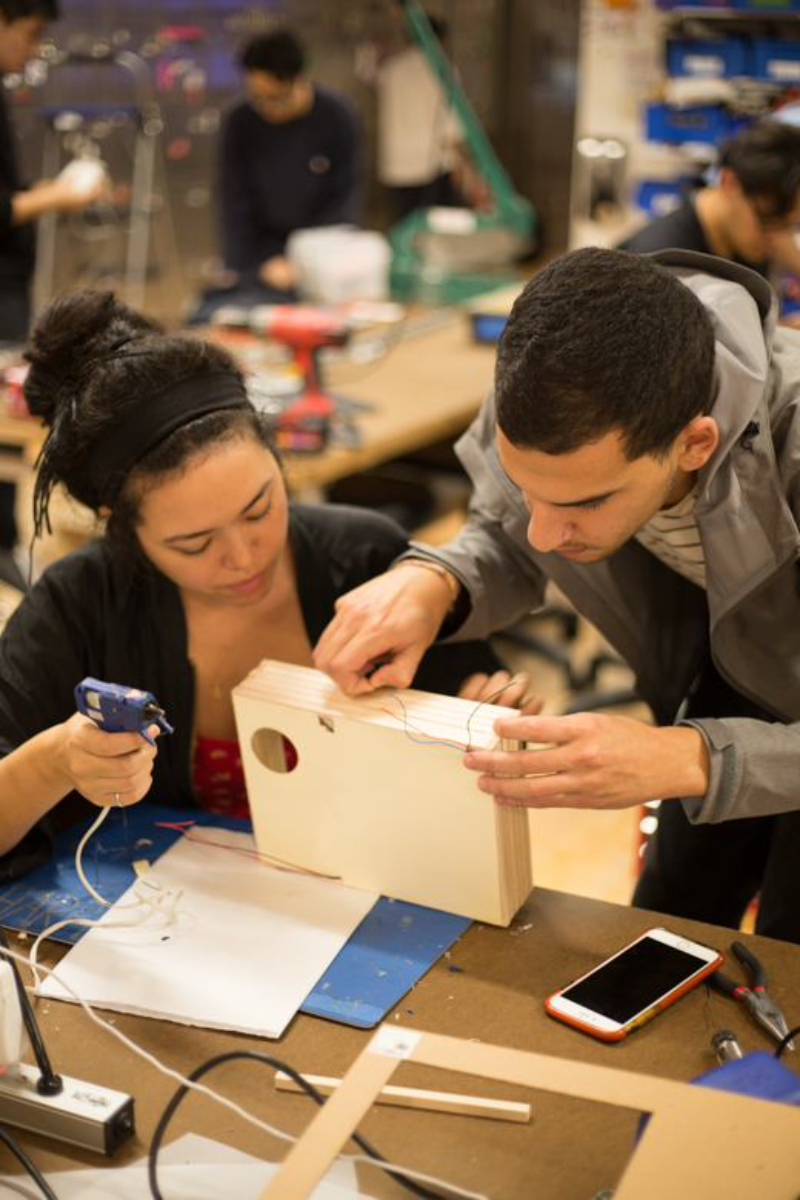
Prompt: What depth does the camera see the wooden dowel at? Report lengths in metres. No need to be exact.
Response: approx. 1.2 m

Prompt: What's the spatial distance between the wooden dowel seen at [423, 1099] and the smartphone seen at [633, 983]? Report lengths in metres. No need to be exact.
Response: approx. 0.2 m

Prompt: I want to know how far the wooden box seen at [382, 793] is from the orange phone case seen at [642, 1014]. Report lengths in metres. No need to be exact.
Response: approx. 0.3 m

